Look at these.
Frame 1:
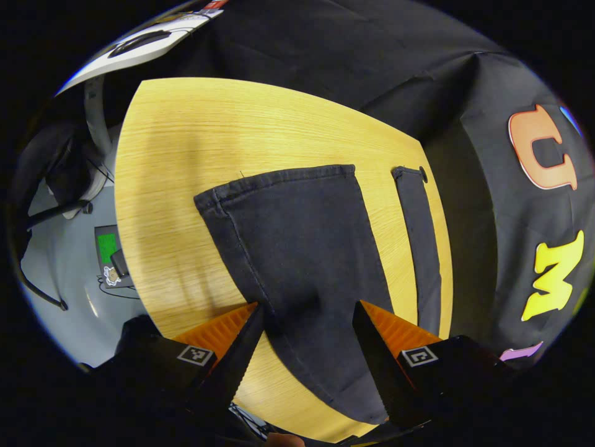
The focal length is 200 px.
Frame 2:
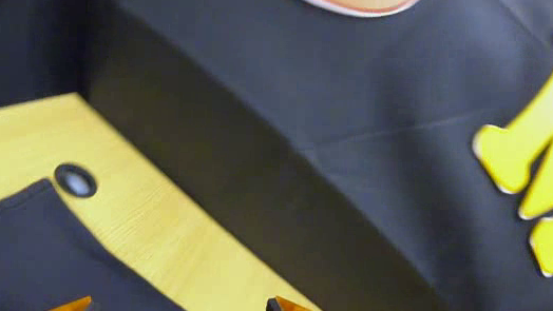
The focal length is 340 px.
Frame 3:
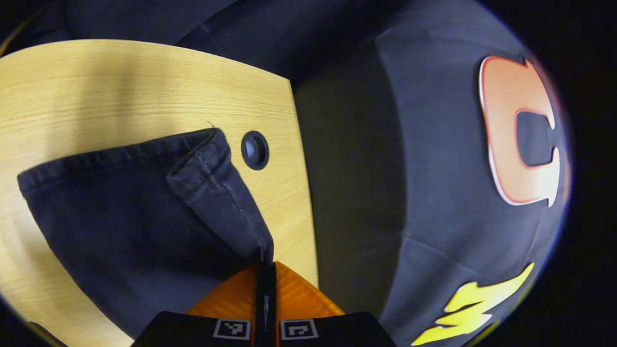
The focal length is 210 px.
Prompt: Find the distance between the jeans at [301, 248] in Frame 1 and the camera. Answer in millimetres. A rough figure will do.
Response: 155 mm.

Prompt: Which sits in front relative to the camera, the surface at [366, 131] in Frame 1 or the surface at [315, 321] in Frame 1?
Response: The surface at [315, 321] in Frame 1.

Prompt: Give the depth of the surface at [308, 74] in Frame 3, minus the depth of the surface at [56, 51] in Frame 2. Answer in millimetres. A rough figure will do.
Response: -82 mm.

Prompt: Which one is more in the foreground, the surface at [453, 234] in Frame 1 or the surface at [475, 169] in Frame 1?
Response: The surface at [475, 169] in Frame 1.

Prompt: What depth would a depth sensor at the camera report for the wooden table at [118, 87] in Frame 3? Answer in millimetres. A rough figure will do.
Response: 100 mm.

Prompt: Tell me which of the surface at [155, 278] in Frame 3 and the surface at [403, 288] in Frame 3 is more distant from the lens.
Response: The surface at [403, 288] in Frame 3.

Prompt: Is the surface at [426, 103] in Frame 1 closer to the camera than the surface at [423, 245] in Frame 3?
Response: No.

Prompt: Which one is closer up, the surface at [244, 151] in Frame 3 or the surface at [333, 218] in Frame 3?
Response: The surface at [244, 151] in Frame 3.

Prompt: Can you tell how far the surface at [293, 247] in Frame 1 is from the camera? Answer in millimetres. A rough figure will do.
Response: 151 mm.

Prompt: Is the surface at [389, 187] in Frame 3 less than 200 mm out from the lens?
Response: No.

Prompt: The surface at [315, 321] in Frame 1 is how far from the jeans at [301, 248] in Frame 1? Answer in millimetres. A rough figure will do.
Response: 75 mm.

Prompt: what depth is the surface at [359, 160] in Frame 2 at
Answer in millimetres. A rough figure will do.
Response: 382 mm.

